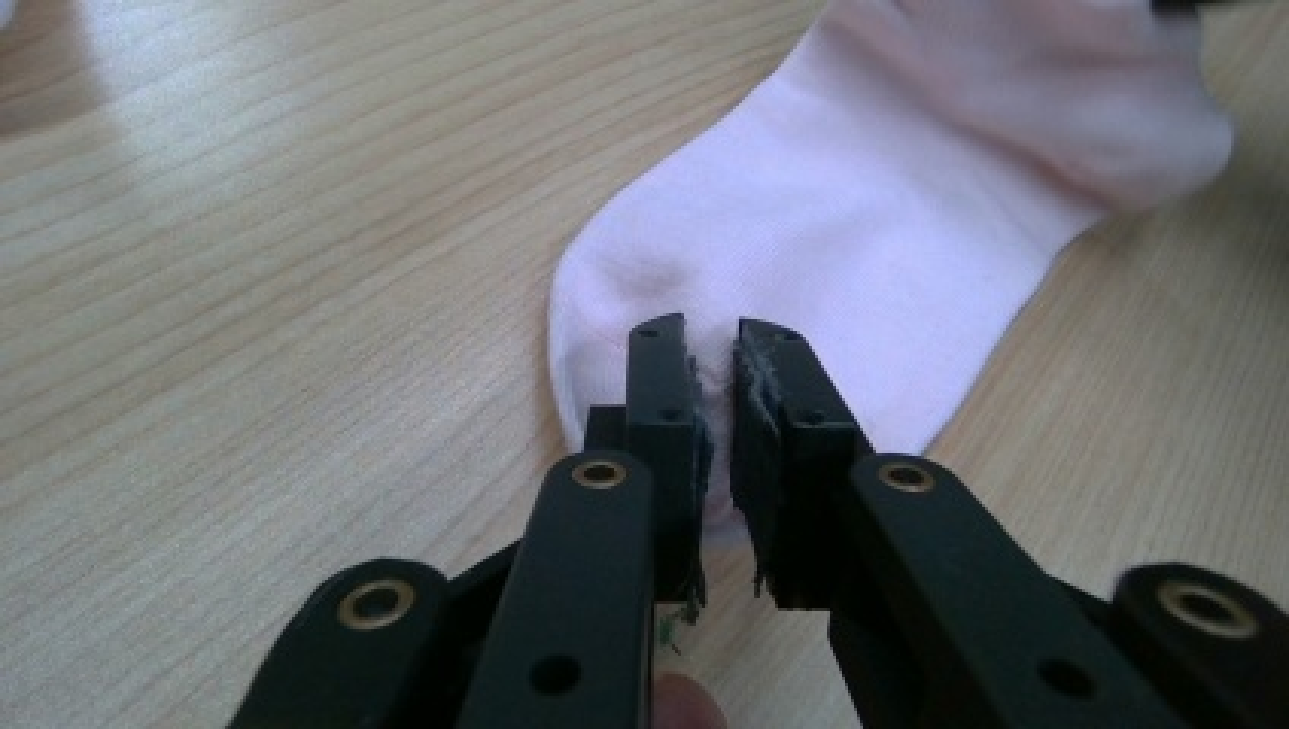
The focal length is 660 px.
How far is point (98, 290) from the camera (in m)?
0.097
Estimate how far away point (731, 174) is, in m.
0.135
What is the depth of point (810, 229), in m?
0.127
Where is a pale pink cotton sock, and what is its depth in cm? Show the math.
Position in the image: (864, 214)
Edges: (755, 88), (989, 347)
Size in the image = √((989 - 755)² + (347 - 88)²) = 349 px
Real size ≈ 8.0 cm
Depth = focal length · real size / size in the image = 660 · 8.0 / 349 = 15.1 cm
